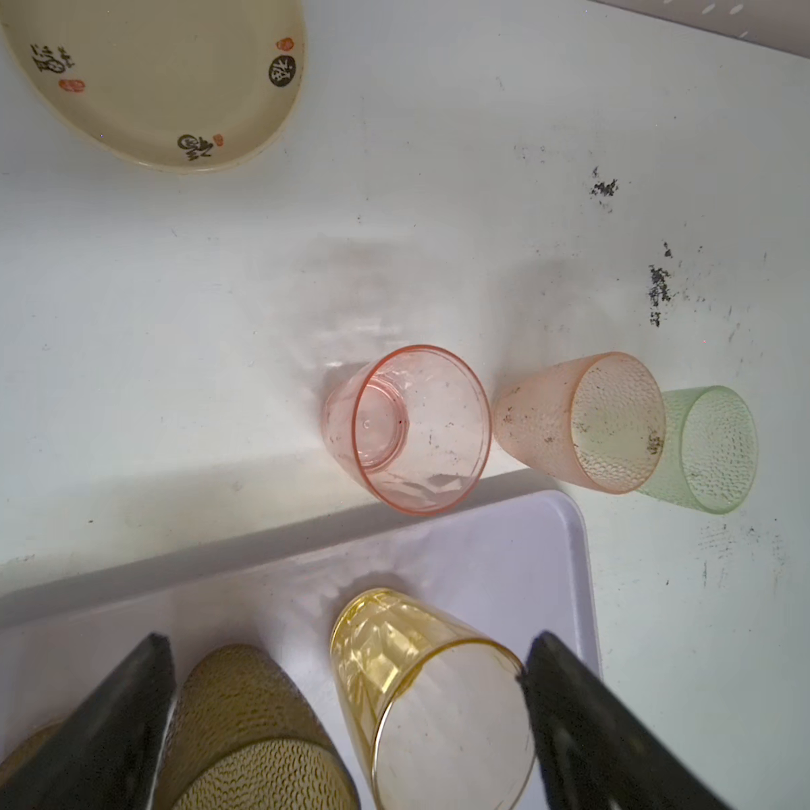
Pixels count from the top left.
To slide the cream plate at pixel x=171, y=79 to the horizontal centre of the photo, which way should it move, right or left?
right
If only the right half of the picture were blacked out, would the cream plate at pixel x=171, y=79 be mostly blacked out too?
no
